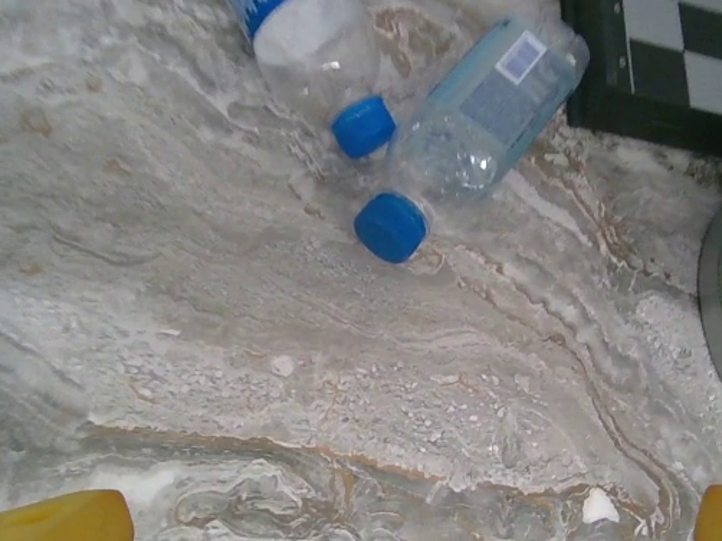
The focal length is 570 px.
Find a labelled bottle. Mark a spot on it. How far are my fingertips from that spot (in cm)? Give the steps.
Where the fingertips would meet: at (410, 521), depth ≈ 9.3 cm
Labelled bottle: at (479, 120), depth ≈ 27.0 cm
Forward = object depth − fingertip depth = 27.0 − 9.3 = 17.7 cm
Right of the fingertips ≈ 3.6 cm
Down from the fingertips ≈ -12.5 cm
Distance = √(forward² + right² + down²) = √(17.7² + 3.6² + (-12.5)²) = 22.0 cm
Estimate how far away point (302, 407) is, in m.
0.27
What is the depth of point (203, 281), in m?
0.27
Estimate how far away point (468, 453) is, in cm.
28.3
